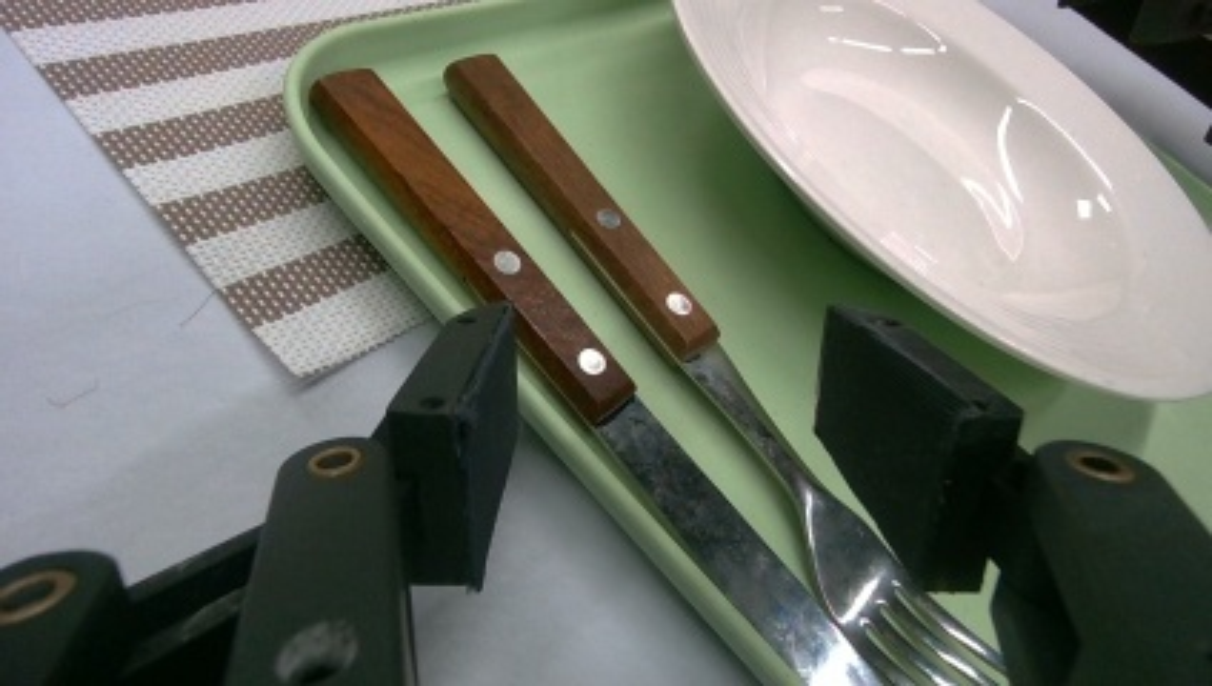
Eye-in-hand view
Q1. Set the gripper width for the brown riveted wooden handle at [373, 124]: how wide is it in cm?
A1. 1.4

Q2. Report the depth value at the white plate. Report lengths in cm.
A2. 24.8

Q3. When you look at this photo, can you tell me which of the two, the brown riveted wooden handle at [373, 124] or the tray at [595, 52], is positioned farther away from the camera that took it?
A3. tray

